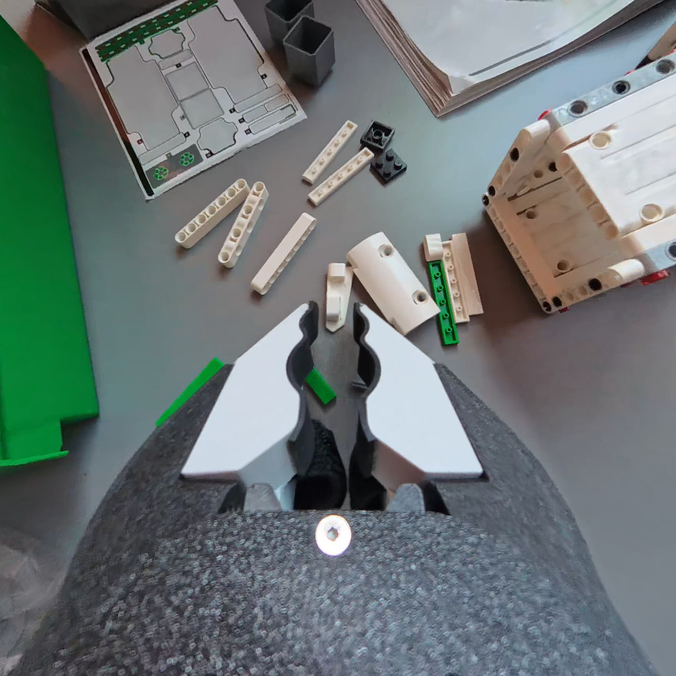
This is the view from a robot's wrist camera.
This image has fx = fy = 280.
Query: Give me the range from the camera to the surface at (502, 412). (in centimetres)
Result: about 14.6 cm
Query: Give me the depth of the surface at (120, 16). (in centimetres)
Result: about 20.8 cm
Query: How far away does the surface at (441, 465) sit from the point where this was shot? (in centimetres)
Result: about 6.5 cm
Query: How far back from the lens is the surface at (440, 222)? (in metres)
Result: about 0.167 m
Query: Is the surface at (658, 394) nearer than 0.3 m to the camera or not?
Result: yes
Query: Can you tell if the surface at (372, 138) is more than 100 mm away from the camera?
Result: yes
